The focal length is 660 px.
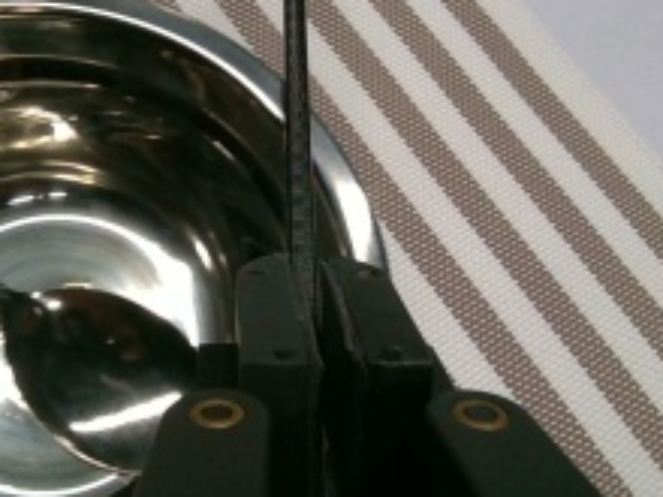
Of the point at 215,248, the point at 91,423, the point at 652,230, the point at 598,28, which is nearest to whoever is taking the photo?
the point at 91,423

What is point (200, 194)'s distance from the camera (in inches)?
6.23

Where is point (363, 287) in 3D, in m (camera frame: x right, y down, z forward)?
(0.004, 0.006, 0.094)

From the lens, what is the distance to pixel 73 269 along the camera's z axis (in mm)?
160

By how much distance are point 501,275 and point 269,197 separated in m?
0.082

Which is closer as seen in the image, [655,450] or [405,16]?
[655,450]

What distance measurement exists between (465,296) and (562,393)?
0.120ft

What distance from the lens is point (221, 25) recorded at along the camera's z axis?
0.205 meters

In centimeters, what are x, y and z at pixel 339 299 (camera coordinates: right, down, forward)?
(0.1, 0.7, 9.2)

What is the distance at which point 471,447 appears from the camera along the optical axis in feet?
0.221

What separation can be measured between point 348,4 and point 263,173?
100 mm

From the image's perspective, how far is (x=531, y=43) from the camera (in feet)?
0.762

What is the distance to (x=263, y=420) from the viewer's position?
0.226 ft

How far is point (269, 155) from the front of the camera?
140 mm

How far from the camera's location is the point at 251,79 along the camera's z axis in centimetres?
13.7

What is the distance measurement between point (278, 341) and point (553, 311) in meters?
0.134

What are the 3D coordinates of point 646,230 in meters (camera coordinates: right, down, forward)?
(0.096, -0.005, 0.215)

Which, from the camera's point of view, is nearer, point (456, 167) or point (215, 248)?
point (215, 248)

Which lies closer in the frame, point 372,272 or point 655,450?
point 372,272

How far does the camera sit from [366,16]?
0.220 meters

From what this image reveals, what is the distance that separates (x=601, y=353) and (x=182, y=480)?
162 millimetres

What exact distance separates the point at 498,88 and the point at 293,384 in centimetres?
16.9

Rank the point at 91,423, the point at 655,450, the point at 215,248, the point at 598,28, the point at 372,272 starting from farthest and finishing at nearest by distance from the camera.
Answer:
the point at 598,28 > the point at 655,450 > the point at 215,248 > the point at 91,423 > the point at 372,272
